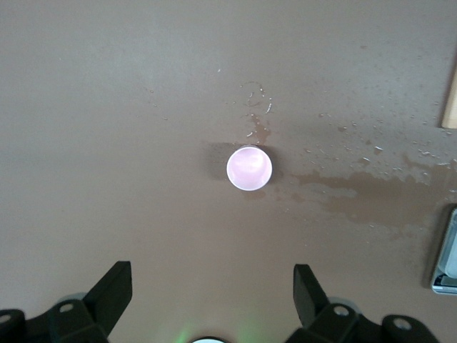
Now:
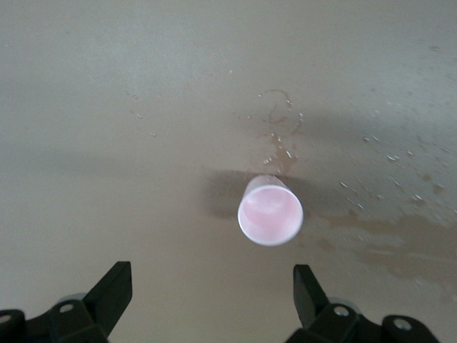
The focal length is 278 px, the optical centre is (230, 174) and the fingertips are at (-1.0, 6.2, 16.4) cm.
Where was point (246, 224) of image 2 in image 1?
[233, 175]
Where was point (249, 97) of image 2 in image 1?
[233, 88]
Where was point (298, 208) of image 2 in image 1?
[269, 163]
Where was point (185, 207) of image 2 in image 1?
[190, 172]
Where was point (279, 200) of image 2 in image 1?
[256, 157]
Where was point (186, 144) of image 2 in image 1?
[189, 125]
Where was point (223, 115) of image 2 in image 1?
[215, 102]
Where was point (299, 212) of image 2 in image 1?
[270, 166]
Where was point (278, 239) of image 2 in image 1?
[257, 186]
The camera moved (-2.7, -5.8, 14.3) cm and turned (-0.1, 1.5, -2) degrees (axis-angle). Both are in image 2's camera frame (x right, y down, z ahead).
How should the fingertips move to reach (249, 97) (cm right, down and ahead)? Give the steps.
Same point in image 1: (233, 88)
Lens distortion: small
Corrected for the turn = (233, 88) rotated by (0.1, -1.5, 2) degrees = (229, 88)
Shift in x = 229 − 249 = -20 px
Pixels from centre = 229 − 230 = -1 px
Depth = (focal length × move right − pixels from centre × move ahead) ÷ shift = (278 × (-2.7) − (-1) × 14.3) ÷ (-20) = (-750.6 − (-14.3)) ÷ (-20) = -736.3 ÷ (-20) = 36.8 cm
Right of the camera = (x − centre x) × depth ÷ focal length = (249 − 230) × 36.8 ÷ 278 = 2.5 cm
Down from the camera = (y − centre y) × depth ÷ focal length = (97 − 174) × 36.8 ÷ 278 = -10.2 cm
From the fingertips = (right, down, depth) − fingertips = (2.5, -10.2, 36.8) − (-1.0, 6.2, 16.4) = (3.5, -16.4, 20.4) cm
Between the fingers? no
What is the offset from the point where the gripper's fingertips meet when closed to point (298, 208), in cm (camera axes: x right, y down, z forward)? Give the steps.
Same point in image 1: (269, 163)
Lens distortion: small
Corrected for the turn = (269, 163) rotated by (0.1, -1.5, 2) degrees = (262, 164)
Shift in y = 164 − 208 = -44 px
Pixels from centre = 164 − 174 = -10 px
Depth = (focal length × move down − pixels from centre × move ahead) ÷ shift = (278 × (-5.8) − (-10) × 14.3) ÷ (-44) = (-1612.4 − (-143)) ÷ (-44) = -1469.4 ÷ (-44) = 33.4 cm
Right of the camera = (x − centre x) × depth ÷ focal length = (298 − 230) × 33.4 ÷ 278 = 8.2 cm
Down from the camera = (y − centre y) × depth ÷ focal length = (208 − 174) × 33.4 ÷ 278 = 4.1 cm
From the fingertips = (right, down, depth) − fingertips = (8.2, 4.1, 33.4) − (-1.0, 6.2, 16.4) = (9.2, -2.1, 17.0) cm
Between the fingers? no
